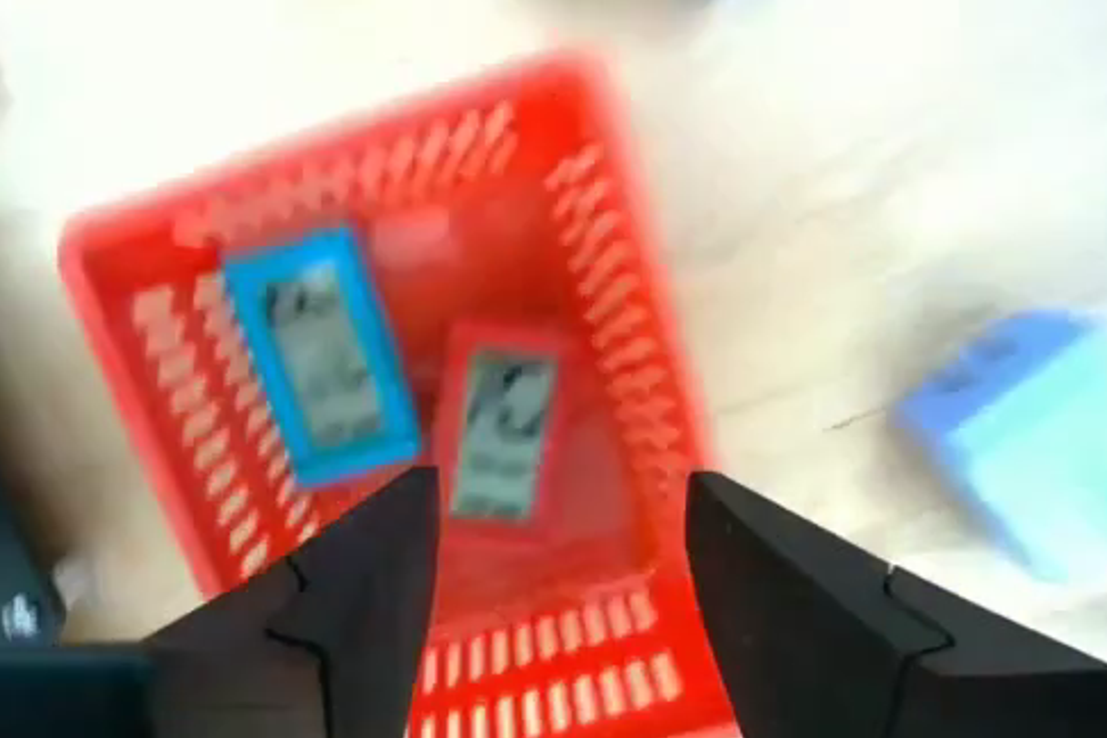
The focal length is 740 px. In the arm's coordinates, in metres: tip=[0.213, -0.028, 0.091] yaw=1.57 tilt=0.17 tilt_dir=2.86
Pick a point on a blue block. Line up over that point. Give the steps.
Blue block: at (1028, 424)
Going straight down, the gripper lands at: (516, 388)
Gap right in the picture ≈ 0.128 m
Gap up in the picture ≈ -0.007 m
Picture right, in the arm's axes = (cos(yaw), sin(yaw)) = (cos(1.57), sin(1.57)) = (0.001, 1.000)
Picture up, in the arm's axes = (-sin(yaw), cos(yaw)) = (-1.000, 0.001)
Move = gap right × picture right + gap up × picture up = 0.128 × (0.001, 1.000) + (-0.007) × (-1.000, 0.001) = (0.007, 0.128) m
New position = tip + move = (0.213, -0.028) + (0.007, 0.128) = (0.220, 0.100) m
Distance to move = √(0.007² + 0.128²) = 0.128 m
Already lined up (within 0.02 m)? 0.128 ≥ 0.02, so no
